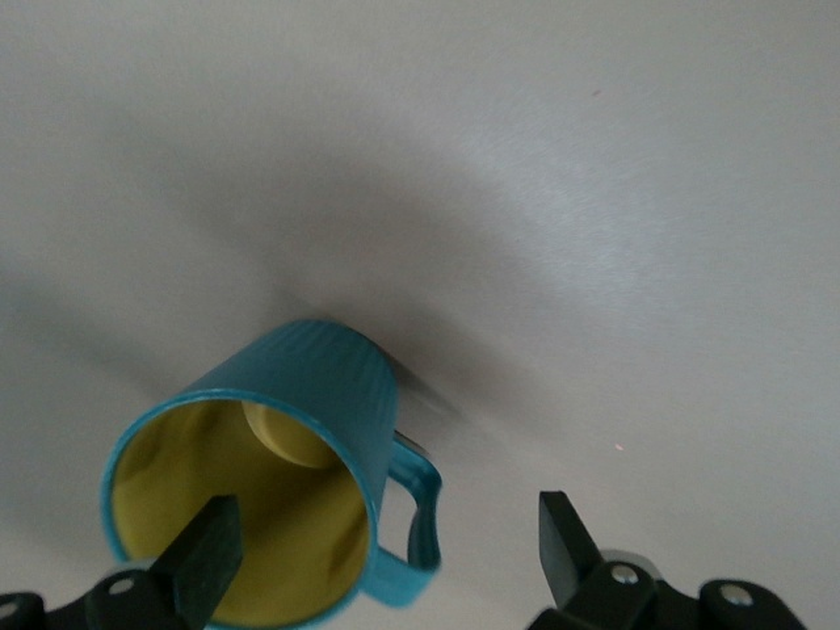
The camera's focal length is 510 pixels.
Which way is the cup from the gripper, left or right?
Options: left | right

left

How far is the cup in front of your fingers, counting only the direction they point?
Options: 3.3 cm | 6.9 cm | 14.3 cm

6.9 cm

